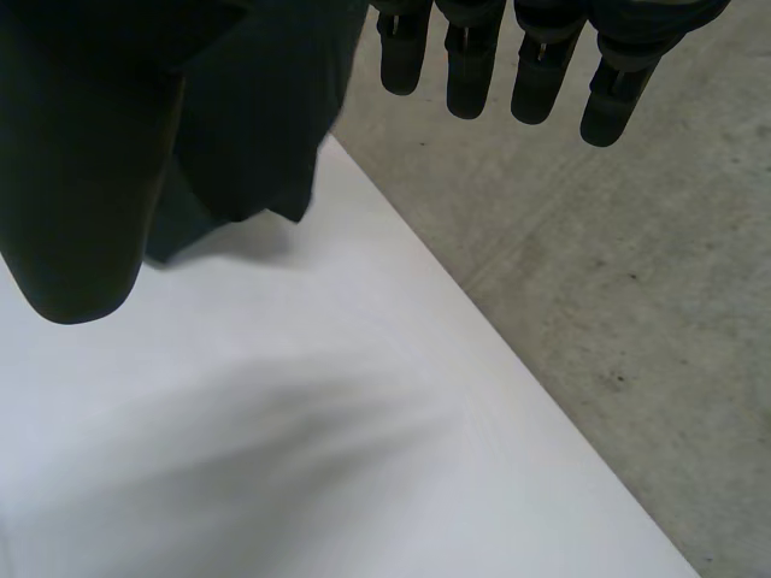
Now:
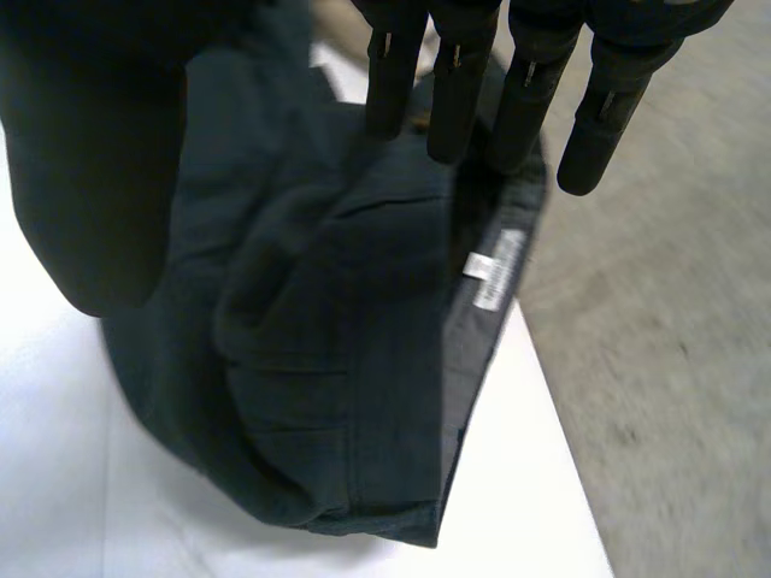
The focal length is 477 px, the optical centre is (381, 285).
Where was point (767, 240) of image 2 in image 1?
[666, 151]
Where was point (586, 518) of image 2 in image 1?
[610, 478]
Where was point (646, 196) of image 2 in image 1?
[544, 148]
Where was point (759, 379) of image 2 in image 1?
[711, 280]
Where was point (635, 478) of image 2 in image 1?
[639, 419]
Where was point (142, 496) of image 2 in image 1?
out of view
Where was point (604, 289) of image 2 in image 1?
[539, 249]
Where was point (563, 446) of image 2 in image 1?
[560, 415]
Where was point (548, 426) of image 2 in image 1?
[540, 402]
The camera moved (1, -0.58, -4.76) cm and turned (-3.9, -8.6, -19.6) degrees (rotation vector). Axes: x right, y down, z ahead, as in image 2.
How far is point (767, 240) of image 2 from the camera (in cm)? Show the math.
In image 1: (666, 151)
Lens distortion: small
With the camera's turn undone = (666, 151) rotated by (3.9, 8.6, 19.6) degrees = (818, 229)
Disparity in x = 818 - 767 = 51 px
Pixels from centre = 818 - 381 = 437 px
Depth = (focal length * move right - pixels from centre * move ahead) / disparity = (477 * 1 - 437 * (-4.76)) / 51 = (477 - (-2080.12)) / 51 = 2557.12 / 51 = 50.1 cm
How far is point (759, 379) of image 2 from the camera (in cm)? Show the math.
In image 1: (711, 280)
Lens distortion: small
With the camera's turn undone = (711, 280) rotated by (3.9, 8.6, 19.6) degrees = (812, 383)
Disparity in x = 812 - 759 = 53 px
Pixels from centre = 812 - 381 = 431 px
Depth = (focal length * move right - pixels from centre * move ahead) / disparity = (477 * 1 - 431 * (-4.76)) / 53 = (477 - (-2051.56)) / 53 = 2528.56 / 53 = 47.7 cm
